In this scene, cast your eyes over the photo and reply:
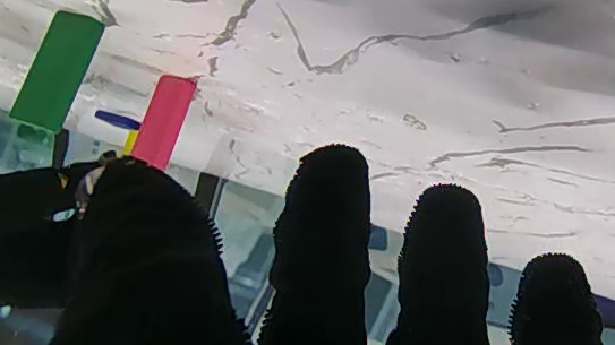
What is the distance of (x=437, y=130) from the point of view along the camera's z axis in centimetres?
20.4

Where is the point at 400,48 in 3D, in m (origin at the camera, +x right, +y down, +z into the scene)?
(0.023, -0.030, 0.149)

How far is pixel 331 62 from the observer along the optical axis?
0.18m

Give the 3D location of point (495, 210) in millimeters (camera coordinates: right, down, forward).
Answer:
(98, 20, 309)

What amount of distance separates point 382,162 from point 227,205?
2.235ft

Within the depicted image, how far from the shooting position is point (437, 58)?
14.5 cm

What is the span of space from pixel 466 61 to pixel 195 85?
0.567 ft

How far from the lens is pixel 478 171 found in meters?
0.24

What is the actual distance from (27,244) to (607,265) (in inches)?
12.10

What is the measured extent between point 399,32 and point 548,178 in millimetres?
95

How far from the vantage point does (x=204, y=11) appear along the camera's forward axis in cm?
18.4

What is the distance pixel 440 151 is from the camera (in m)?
0.23

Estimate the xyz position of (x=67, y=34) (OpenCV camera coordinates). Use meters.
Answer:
(-0.082, -0.048, 0.247)

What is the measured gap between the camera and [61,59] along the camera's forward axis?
0.24 m

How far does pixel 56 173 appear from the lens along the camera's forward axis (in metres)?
0.34

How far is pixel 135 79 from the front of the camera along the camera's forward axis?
33.9 cm
